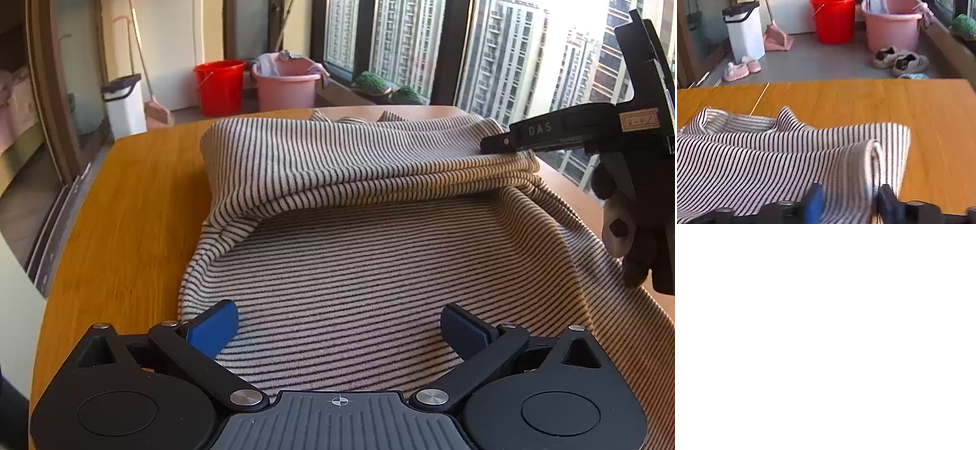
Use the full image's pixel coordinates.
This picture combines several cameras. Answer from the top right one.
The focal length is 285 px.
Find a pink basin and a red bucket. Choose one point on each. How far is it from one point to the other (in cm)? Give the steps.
Pink basin: at (893, 23), depth ~ 155.8 cm
Red bucket: at (833, 18), depth ~ 182.8 cm
Difference across the image ~ 38.3 cm
Depth difference = 182.8 - 155.8 = 27.0 cm
Distance = sqrt(difference across the image**2 + depth difference**2) = sqrt(38.3**2 + 27.0**2) = 46.9 cm
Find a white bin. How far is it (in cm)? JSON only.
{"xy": [744, 30], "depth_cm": 162.0}
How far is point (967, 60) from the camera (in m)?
1.234
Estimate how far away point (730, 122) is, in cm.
24.8
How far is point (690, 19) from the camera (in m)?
1.690
